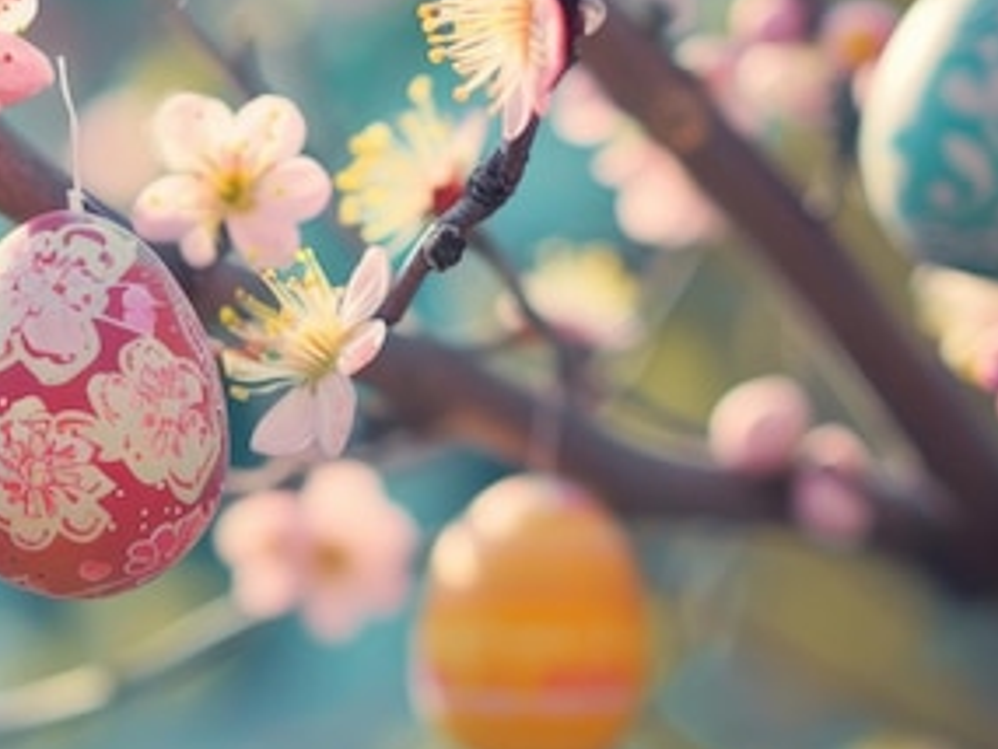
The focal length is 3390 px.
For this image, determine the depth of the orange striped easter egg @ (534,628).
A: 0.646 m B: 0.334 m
A
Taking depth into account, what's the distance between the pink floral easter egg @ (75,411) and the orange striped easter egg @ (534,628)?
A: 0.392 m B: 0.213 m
B
